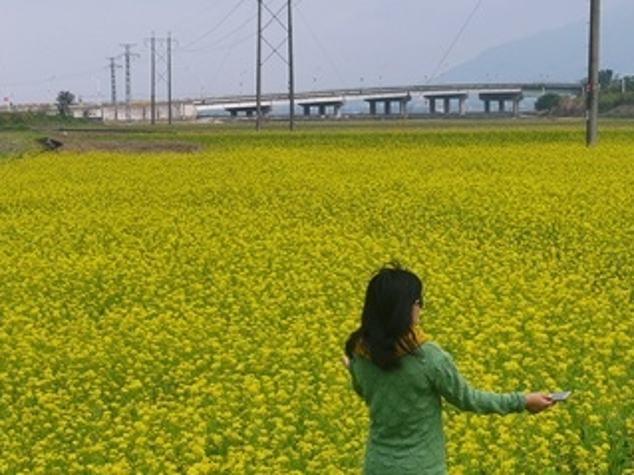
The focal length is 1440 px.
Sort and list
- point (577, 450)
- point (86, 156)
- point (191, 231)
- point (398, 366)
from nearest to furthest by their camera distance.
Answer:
1. point (398, 366)
2. point (577, 450)
3. point (191, 231)
4. point (86, 156)

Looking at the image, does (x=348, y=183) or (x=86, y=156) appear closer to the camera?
(x=348, y=183)

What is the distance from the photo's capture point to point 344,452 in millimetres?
7594

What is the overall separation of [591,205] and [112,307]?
9.02 metres

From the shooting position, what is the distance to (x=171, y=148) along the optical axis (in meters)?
45.3

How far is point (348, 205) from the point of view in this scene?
2188cm

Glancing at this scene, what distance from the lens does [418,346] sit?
5735 mm

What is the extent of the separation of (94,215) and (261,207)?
2497 millimetres

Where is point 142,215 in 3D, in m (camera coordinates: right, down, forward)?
(-2.50, -0.30, 21.02)

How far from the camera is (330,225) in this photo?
62.0 feet

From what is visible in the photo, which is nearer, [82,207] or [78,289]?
[78,289]

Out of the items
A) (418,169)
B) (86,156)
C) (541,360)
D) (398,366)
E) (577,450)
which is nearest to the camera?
(398,366)

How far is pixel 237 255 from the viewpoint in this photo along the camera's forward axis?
16.1 meters

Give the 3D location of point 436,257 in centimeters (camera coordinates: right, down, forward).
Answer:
(126, 21, 1523)

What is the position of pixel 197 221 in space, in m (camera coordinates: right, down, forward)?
(-1.62, -0.21, 19.98)

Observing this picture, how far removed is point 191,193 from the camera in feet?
82.3

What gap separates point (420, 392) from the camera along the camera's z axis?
578cm

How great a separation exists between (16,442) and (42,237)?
10061mm

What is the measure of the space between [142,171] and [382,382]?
25450 mm

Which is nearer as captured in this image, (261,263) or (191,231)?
(261,263)

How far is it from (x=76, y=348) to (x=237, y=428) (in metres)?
2.96

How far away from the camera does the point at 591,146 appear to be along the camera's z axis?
35.7 meters

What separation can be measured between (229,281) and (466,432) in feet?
21.7
